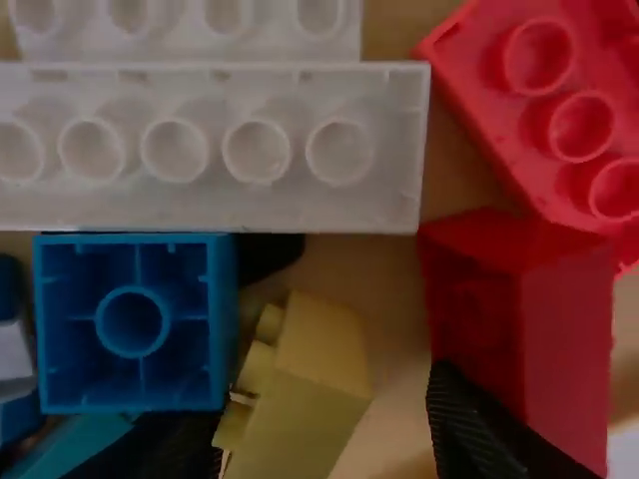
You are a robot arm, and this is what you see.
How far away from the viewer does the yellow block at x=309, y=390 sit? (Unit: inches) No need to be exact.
The camera is 3 inches from the yellow block at x=309, y=390.
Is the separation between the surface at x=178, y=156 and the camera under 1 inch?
no
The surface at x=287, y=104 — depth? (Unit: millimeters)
That's 71 millimeters.
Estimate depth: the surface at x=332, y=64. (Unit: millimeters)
It's 69 millimeters away.
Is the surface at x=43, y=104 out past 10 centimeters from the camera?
no
